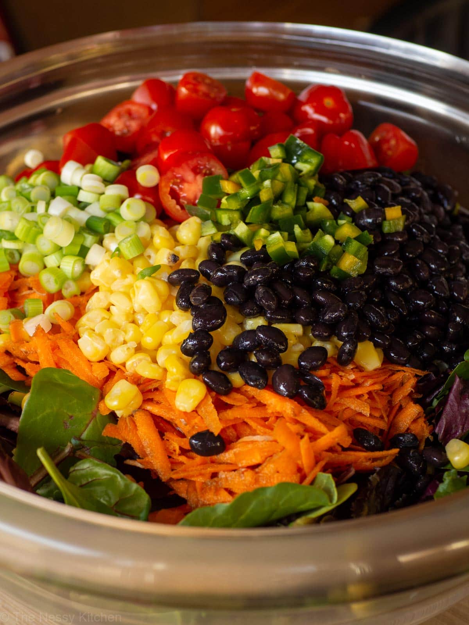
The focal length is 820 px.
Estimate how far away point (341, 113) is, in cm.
35.6
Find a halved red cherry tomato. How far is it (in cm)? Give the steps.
Location: (187, 183)
Opposite edges: (164, 208), (212, 154)
Apparent span = √((212 − 164)² + (208 − 154)²) = 72 px
True span ≈ 2.8 cm
Distance from the camera = focal length × true span / apparent span = 820 × 2.8 / 72 = 31.9 cm
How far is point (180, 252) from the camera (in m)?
0.29
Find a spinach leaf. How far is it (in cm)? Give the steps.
Location: (259, 507)
Opposite edges: (179, 523), (327, 493)
Apparent span = √((327 − 179)² + (523 − 493)²) = 151 px
True span ≈ 4.2 cm
Distance from the camera = focal length × true span / apparent span = 820 × 4.2 / 151 = 22.8 cm
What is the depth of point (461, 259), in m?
0.31
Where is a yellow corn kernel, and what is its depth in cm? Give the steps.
Location: (124, 397)
Opposite edges: (104, 399), (142, 397)
Apparent span = √((142 − 104)² + (399 − 397)²) = 38 px
True span ≈ 1.2 cm
Distance from the camera = focal length × true span / apparent span = 820 × 1.2 / 38 = 25.9 cm
